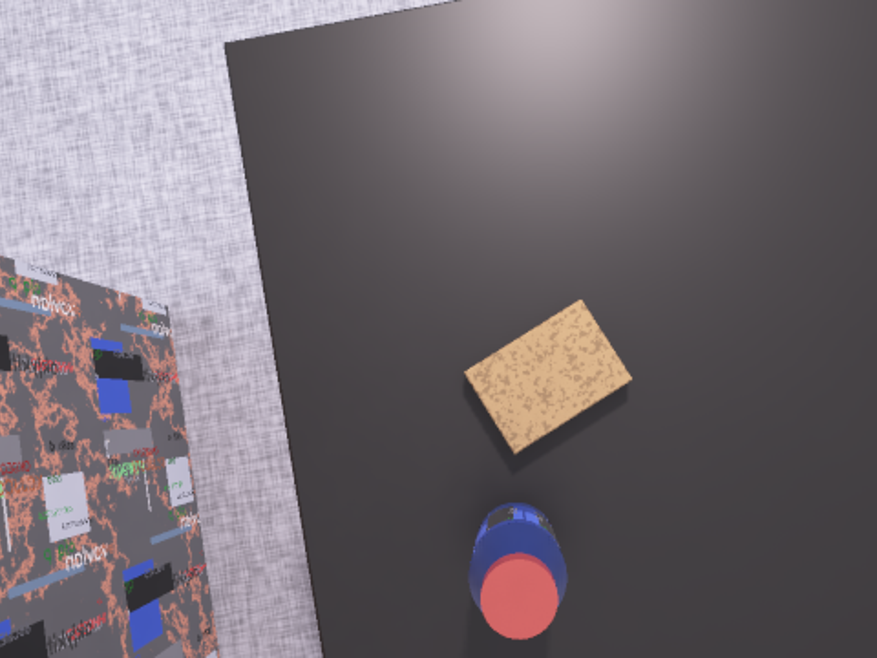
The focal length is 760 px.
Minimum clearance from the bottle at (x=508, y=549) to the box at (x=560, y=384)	1.1 inches
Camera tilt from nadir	8°
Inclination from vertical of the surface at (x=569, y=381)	90°
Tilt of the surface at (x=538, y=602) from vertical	90°
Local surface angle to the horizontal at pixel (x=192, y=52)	0°
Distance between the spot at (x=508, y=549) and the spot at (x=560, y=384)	4.6 inches
